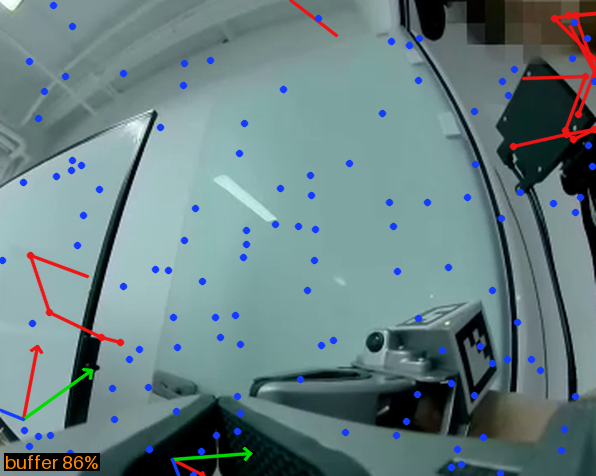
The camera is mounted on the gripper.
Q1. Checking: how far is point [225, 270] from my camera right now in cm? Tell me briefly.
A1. 73.8 cm.

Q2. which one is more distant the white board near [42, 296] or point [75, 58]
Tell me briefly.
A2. Point [75, 58], I'd say.

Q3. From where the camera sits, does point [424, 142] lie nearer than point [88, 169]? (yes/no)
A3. no

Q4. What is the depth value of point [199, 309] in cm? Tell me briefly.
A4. 68.3 cm.

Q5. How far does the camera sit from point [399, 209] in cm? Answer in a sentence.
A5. I'd say 72.0 cm.

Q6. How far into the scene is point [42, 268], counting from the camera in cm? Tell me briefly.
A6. About 39.8 cm.

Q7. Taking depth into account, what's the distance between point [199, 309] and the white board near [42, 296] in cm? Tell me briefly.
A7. approx 43.8 cm

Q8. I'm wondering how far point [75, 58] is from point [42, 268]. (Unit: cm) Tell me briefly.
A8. Roughly 255.1 cm.

